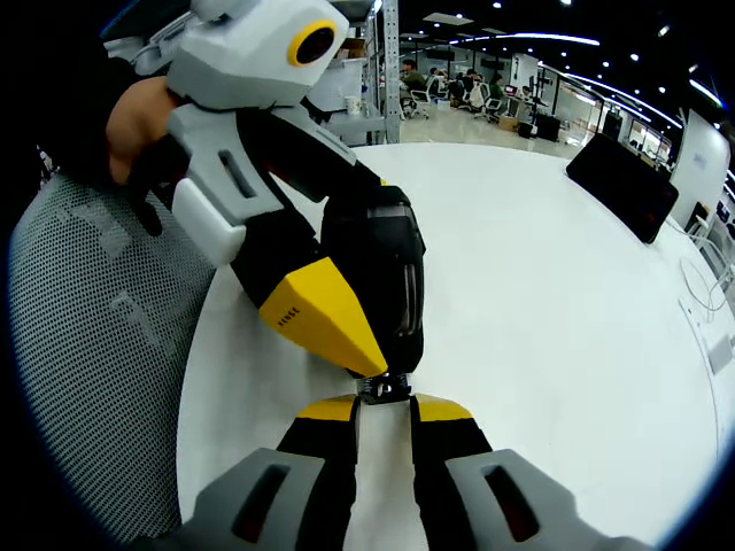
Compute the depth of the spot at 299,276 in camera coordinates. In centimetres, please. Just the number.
6.9
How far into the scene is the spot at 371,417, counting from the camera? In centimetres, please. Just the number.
11.9
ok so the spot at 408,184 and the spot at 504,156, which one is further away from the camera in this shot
spot at 504,156
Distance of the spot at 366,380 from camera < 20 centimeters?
yes
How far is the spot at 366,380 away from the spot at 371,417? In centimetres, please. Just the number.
2.3
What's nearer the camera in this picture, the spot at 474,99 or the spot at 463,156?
spot at 463,156
